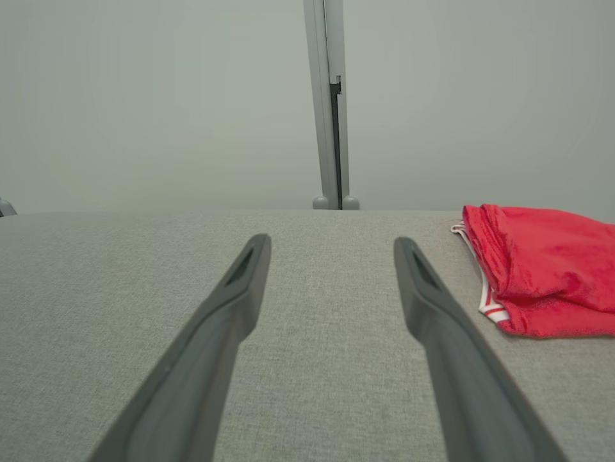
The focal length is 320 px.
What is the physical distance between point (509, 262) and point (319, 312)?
165 mm

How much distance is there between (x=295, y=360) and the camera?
0.762ft

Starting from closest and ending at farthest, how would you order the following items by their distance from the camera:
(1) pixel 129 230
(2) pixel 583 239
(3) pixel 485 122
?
1. (2) pixel 583 239
2. (1) pixel 129 230
3. (3) pixel 485 122

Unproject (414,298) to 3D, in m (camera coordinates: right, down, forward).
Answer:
(0.028, 0.018, 0.081)

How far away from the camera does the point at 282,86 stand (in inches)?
24.36

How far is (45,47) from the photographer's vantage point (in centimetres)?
68.0

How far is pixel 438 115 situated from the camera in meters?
0.580

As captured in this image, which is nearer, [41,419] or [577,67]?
[41,419]

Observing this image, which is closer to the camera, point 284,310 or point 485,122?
point 284,310

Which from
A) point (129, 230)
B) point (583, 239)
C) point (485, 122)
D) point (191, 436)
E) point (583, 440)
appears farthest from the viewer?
point (485, 122)

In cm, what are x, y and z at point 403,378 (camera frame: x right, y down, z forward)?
(6.6, 10.1, 20.9)

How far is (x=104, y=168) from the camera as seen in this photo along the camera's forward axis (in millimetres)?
823

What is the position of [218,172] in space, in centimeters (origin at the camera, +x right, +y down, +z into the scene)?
(-21.1, -13.8, 75.8)

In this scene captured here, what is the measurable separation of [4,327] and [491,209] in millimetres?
496

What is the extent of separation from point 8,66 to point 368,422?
40.23 inches

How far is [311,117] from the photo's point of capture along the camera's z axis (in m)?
0.640

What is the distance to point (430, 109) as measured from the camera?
57.8 cm

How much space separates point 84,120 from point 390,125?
707 mm

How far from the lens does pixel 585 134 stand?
528 mm

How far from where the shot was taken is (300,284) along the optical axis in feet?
0.983

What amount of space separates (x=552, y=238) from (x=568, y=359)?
4.64 inches

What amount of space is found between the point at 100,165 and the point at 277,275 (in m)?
0.737

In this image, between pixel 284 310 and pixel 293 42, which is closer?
pixel 284 310
